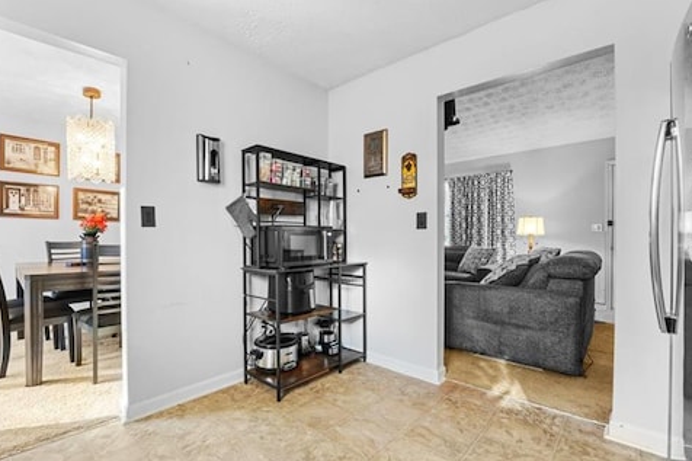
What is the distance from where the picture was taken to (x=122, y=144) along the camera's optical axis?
178 cm

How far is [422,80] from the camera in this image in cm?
256

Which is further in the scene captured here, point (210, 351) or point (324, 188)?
point (324, 188)

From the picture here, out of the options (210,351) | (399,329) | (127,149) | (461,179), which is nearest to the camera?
(127,149)

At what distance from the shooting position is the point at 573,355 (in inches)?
102

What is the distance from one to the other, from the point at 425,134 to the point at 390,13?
782 mm

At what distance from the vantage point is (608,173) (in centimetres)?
503

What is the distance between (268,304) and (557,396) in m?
1.92

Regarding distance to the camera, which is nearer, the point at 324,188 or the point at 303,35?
the point at 303,35

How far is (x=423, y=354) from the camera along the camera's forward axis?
253 cm

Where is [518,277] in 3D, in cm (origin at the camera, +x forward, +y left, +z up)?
(304, -140, -39)

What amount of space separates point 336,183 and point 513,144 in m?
3.53

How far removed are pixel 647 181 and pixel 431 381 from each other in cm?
166

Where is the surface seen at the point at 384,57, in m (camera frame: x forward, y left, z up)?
(2.63, -0.26, 1.25)

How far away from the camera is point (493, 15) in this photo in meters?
2.20

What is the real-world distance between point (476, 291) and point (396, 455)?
171 centimetres

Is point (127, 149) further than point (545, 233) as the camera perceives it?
No

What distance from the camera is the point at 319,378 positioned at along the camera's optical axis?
2426 millimetres

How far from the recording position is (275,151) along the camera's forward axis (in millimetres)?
2421

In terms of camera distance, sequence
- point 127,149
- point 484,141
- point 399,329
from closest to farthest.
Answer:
1. point 127,149
2. point 399,329
3. point 484,141

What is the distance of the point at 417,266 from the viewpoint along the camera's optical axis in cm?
256

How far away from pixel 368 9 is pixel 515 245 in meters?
4.85

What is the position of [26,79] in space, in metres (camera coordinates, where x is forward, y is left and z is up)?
(2.70, 2.63, 1.24)
